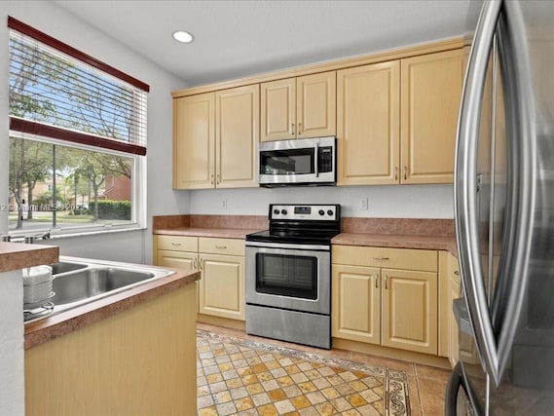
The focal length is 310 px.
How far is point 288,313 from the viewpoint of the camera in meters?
2.53

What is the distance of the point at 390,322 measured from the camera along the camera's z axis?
230 centimetres

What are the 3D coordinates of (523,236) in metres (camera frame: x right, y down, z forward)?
(0.36, 0.04, 0.46)

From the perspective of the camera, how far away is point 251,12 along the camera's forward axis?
7.38ft

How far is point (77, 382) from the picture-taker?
0.83 m

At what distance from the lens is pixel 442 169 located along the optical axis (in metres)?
2.38

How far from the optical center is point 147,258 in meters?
3.04

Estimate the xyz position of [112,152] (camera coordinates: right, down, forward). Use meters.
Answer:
(-1.43, -0.48, 2.70)

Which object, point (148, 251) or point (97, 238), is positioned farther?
point (148, 251)

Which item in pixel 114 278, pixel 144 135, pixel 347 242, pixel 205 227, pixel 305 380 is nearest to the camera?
pixel 114 278

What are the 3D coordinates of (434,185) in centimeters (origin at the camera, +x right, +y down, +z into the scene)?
(134, -19, 268)

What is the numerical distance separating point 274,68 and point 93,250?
237 centimetres

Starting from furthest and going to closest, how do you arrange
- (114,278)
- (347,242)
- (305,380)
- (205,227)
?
1. (205,227)
2. (347,242)
3. (305,380)
4. (114,278)

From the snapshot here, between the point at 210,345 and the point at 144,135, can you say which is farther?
the point at 144,135

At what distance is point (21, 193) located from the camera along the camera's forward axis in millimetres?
2001

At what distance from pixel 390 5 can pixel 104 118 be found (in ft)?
7.70

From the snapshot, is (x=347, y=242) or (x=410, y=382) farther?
(x=347, y=242)

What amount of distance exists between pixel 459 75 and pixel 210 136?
2199 mm

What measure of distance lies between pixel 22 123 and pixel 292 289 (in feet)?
7.16

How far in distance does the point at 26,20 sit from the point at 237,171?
183 cm

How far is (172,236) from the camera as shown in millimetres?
3040

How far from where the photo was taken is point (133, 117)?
284 cm

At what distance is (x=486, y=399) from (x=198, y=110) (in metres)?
3.20
